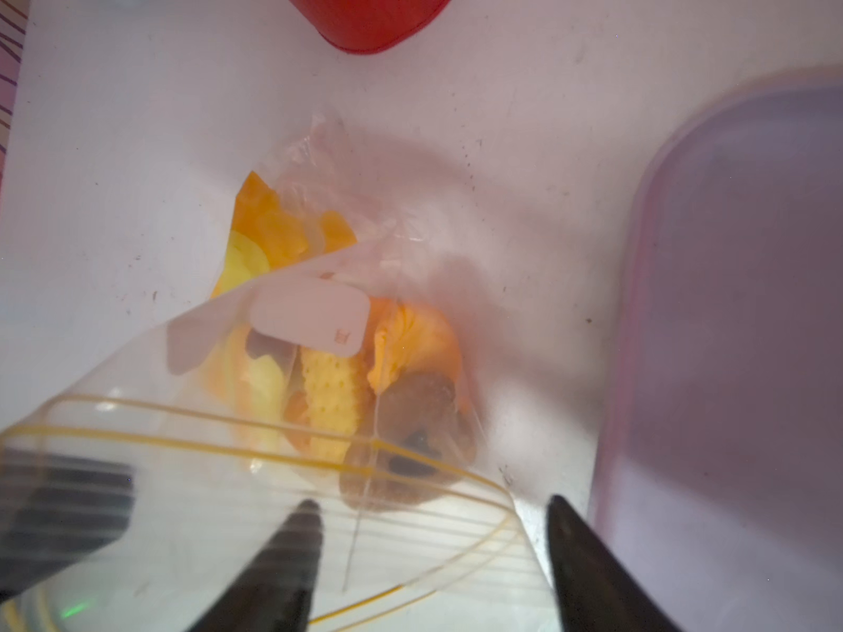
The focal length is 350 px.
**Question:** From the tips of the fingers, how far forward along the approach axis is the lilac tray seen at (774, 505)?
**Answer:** 1.5 centimetres

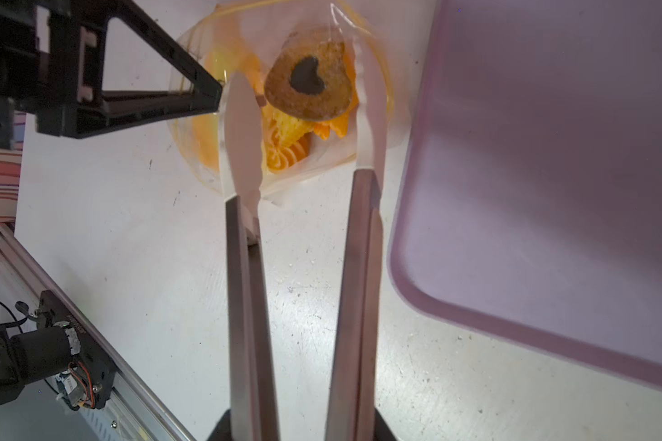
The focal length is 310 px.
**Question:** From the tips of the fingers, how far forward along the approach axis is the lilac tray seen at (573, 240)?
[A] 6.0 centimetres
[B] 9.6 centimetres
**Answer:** [B] 9.6 centimetres

